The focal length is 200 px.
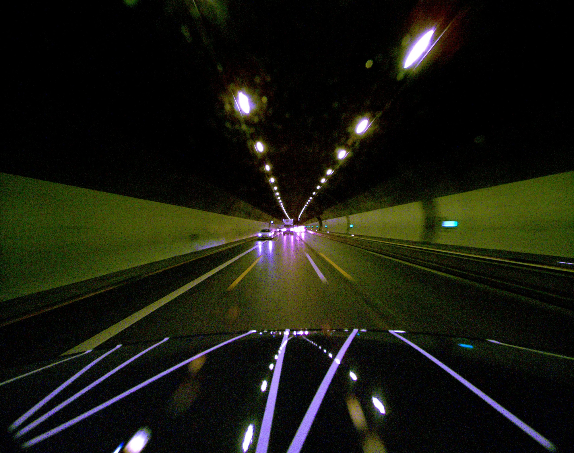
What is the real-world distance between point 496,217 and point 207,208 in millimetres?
17653

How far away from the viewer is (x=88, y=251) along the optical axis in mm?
6830

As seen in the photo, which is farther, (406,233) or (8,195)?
(406,233)

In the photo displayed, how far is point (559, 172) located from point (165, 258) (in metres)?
17.0

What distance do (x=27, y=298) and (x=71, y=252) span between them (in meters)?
1.62

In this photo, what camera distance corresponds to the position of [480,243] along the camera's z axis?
1037 centimetres

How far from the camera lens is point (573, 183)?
6.94 metres

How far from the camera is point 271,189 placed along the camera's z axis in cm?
2865

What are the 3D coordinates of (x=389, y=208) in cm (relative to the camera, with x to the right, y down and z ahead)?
(985, -202, 1960)

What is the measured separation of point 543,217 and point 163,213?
55.6ft

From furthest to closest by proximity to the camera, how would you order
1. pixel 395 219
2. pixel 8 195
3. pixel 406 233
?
pixel 395 219 > pixel 406 233 > pixel 8 195

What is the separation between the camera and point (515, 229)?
8.90 meters

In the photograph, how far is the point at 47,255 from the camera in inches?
224

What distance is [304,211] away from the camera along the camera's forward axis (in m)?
75.9

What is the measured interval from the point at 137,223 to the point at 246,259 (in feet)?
17.2

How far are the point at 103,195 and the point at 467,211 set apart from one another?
17067 mm

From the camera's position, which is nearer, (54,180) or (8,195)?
(8,195)

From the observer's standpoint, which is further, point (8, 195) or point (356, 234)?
point (356, 234)

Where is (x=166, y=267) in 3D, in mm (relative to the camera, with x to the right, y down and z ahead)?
(-5296, 1706, 8810)

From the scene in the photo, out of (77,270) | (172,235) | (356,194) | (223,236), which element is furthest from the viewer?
(356,194)

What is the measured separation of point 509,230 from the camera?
9.12 m

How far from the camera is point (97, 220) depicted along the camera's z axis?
7.18 metres

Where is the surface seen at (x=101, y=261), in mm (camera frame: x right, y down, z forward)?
(-6671, 1159, 7206)
